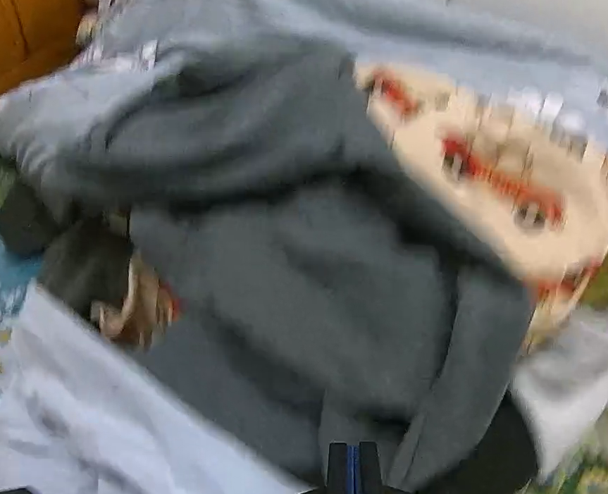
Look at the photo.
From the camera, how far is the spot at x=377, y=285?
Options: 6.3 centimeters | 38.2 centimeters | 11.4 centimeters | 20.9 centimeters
20.9 centimeters
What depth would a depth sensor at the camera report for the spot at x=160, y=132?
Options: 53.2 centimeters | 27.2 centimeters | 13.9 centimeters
27.2 centimeters
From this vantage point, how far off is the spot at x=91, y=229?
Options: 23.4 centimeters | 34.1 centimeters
34.1 centimeters
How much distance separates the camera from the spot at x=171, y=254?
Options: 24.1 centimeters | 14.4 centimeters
24.1 centimeters
